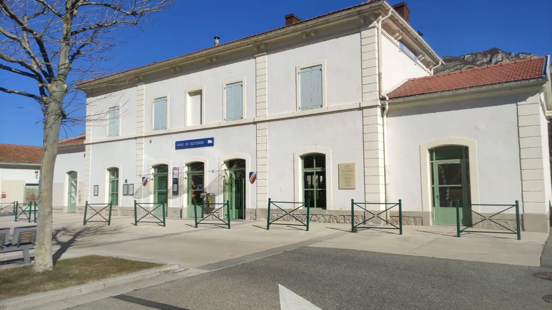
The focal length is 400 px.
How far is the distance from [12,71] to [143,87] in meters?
12.2

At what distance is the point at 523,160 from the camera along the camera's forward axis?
34.1 ft

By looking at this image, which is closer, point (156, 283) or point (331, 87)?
point (156, 283)

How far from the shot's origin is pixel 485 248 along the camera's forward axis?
8055mm

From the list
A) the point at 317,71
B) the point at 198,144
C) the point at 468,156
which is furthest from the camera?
the point at 198,144

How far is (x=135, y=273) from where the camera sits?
611cm

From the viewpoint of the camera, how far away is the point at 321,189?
13.4 m

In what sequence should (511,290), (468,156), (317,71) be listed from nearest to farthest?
1. (511,290)
2. (468,156)
3. (317,71)

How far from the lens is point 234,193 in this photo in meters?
15.6

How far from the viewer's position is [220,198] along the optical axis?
15609mm

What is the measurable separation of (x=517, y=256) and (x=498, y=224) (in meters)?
2.43

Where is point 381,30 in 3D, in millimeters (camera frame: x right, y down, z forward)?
(3380, -3970, 12891)

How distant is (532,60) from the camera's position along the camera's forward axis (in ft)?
40.5

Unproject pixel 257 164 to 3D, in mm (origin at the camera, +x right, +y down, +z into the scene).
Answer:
(-671, 351, 14672)

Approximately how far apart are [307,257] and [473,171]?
6251 mm

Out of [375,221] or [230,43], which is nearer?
[375,221]

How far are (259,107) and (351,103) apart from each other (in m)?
3.63

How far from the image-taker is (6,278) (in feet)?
19.0

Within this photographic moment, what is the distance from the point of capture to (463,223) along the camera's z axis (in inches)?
455

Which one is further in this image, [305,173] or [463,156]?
[305,173]

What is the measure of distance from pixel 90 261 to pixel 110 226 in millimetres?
7404

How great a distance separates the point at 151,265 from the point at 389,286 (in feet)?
12.5

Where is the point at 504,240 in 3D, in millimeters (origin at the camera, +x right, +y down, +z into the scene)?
(5075, 1910, 8969)
